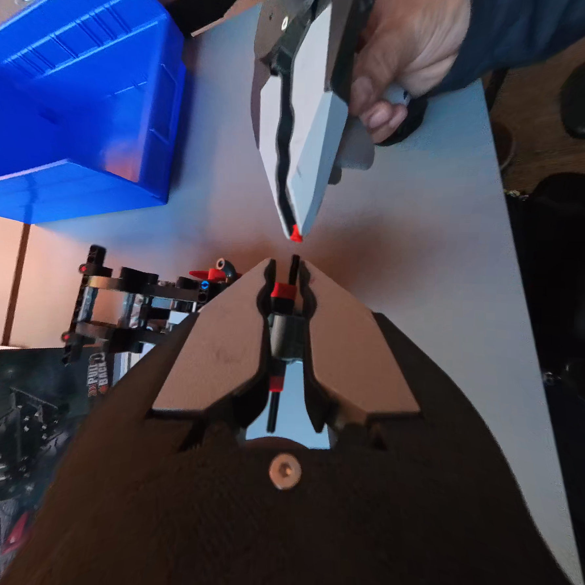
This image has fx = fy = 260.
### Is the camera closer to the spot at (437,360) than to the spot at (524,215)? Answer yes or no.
Yes.

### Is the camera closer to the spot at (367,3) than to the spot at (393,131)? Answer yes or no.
Yes.

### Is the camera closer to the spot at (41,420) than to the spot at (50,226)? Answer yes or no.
Yes.

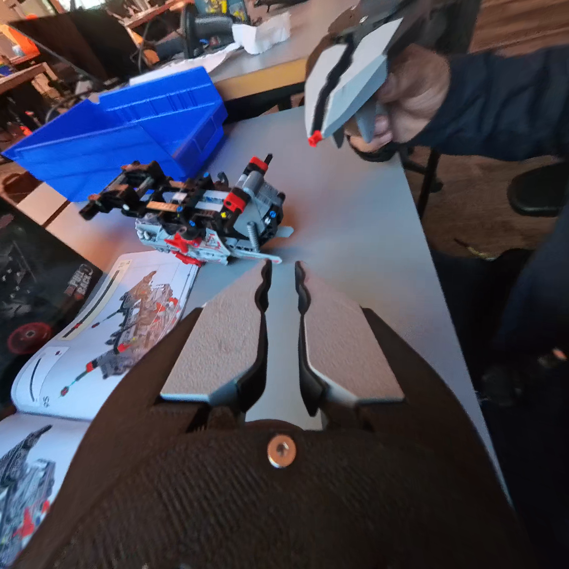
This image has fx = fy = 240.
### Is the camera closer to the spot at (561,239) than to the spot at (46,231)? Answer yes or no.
Yes.

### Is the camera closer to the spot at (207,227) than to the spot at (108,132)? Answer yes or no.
Yes.

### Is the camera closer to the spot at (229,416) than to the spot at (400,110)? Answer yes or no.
Yes.

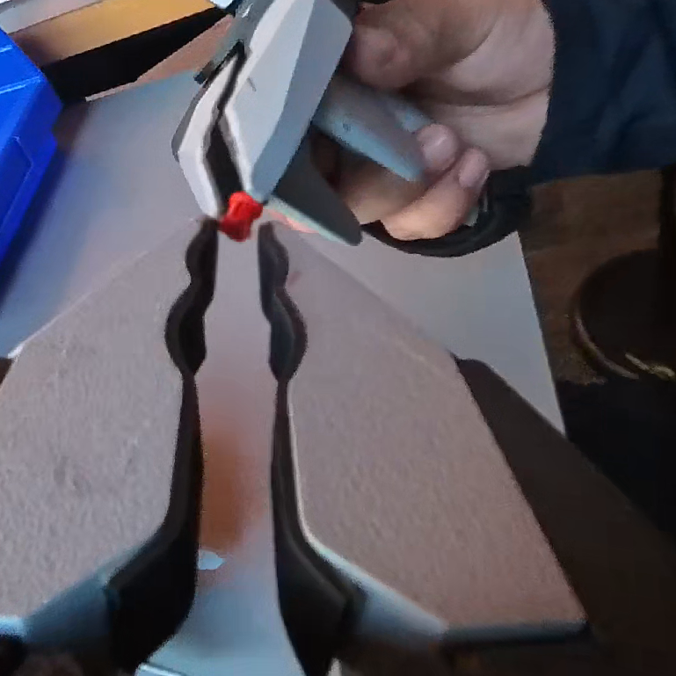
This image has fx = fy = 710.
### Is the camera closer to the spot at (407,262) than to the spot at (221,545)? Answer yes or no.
No.

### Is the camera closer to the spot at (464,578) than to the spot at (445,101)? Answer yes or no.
Yes.

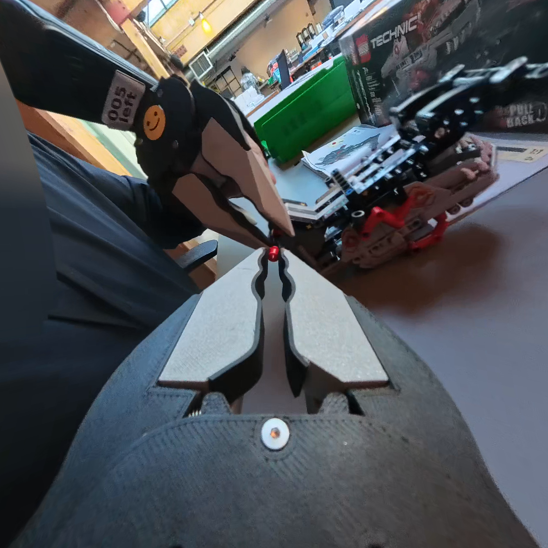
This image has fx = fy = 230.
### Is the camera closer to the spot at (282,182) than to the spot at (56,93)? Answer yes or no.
No.

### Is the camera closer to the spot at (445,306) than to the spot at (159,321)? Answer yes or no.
Yes.

